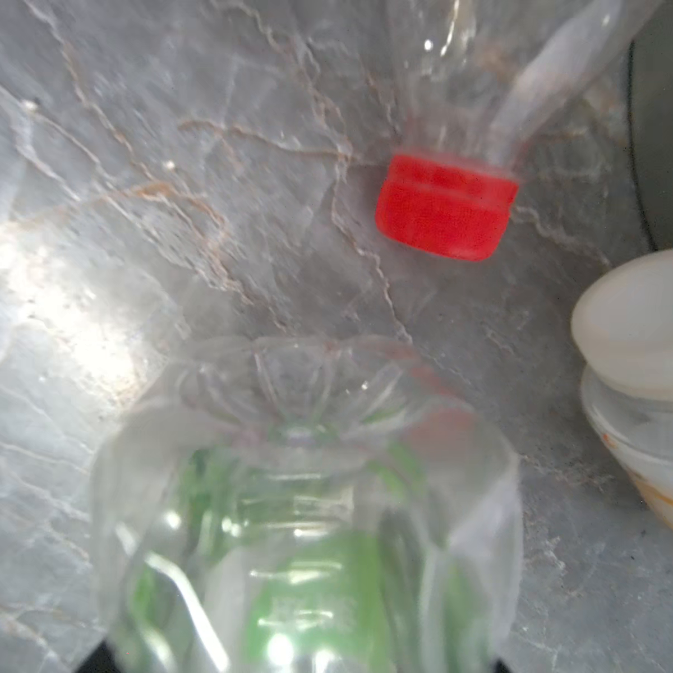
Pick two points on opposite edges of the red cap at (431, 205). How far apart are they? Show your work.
Physical size ≈ 3.0 cm
Endpoints: (380, 191), (506, 226)
Size in pixels = sqrt((506 - 380)^2 + (226 - 191)^2) = 131 px
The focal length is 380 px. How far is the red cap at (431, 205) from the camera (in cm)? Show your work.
Depth = focal length * physical size / size in pixels = 380 * 3.0 / 131 = 8.7 cm
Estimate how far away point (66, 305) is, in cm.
10.3
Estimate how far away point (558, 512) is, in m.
0.15
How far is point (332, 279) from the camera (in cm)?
11.4
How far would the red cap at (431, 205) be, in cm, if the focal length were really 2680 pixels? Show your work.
Depth = focal length * physical size / size in pixels = 2680 * 3.0 / 131 = 61.4 cm
